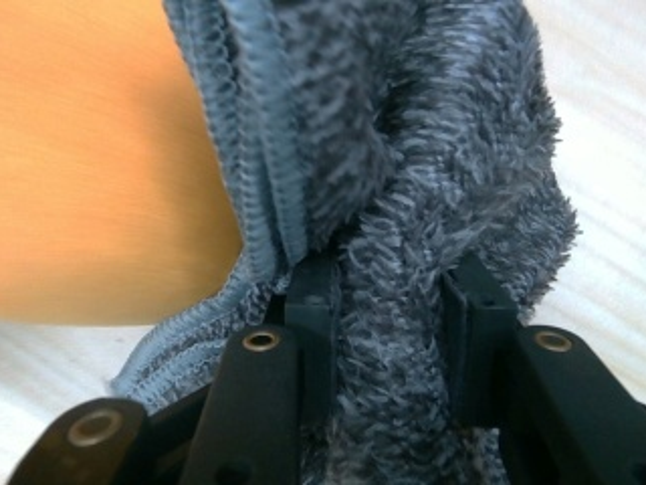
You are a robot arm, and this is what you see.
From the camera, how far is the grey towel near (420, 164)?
Looks like 3.2 inches.
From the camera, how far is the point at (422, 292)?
Looks like 3.2 inches.
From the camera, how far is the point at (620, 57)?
Looks like 6.9 inches.
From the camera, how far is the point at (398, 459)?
Looks like 3.0 inches.
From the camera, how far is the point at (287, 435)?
Looks like 2.0 inches.
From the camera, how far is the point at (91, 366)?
Looks like 5.9 inches.
